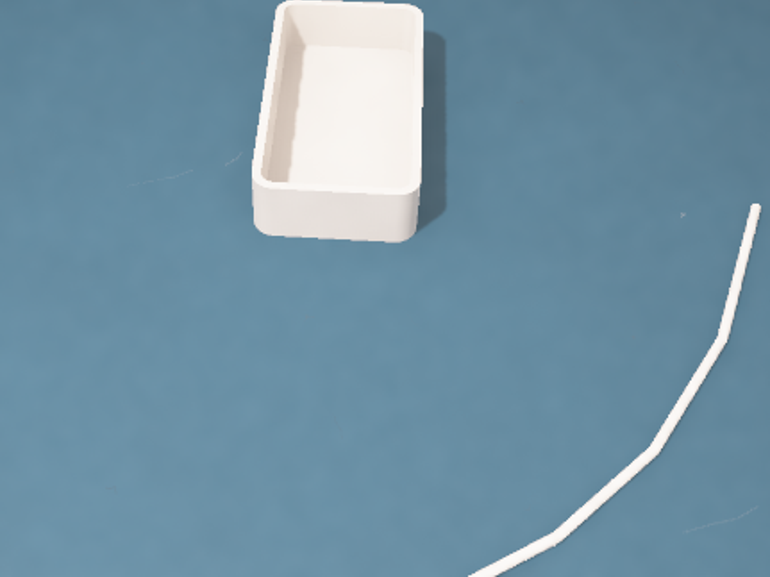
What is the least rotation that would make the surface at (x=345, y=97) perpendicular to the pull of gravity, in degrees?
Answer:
0 deg
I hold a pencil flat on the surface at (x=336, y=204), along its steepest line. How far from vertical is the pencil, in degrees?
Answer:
0 deg
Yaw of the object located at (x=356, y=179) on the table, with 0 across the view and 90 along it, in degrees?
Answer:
88 deg
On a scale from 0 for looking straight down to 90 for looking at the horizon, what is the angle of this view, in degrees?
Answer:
41 deg
